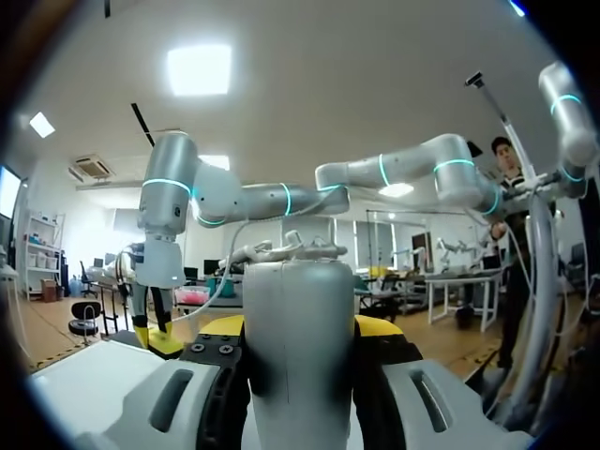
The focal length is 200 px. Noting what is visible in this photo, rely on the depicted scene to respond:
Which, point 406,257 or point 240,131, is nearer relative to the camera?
point 240,131

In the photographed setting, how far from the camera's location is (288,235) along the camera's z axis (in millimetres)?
1409

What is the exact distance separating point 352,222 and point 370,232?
0.854 metres

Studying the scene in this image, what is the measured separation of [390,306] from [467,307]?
162.3 cm

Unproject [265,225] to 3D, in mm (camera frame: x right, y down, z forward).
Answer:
(-948, -160, 4781)

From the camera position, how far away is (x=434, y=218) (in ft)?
15.234

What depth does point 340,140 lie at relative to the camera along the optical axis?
2449mm

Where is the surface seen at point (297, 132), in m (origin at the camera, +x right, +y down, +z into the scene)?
(-0.089, -1.264, 2.300)

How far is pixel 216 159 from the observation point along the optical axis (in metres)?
2.769

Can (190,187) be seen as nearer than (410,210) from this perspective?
Yes

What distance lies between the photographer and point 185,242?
401.0 centimetres

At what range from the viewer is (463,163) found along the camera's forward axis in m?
0.340

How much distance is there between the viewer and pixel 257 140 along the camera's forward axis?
240.6cm

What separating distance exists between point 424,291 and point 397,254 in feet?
4.094

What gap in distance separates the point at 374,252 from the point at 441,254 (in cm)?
182.7

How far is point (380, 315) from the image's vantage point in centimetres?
209.6

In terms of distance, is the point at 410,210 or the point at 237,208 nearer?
the point at 237,208
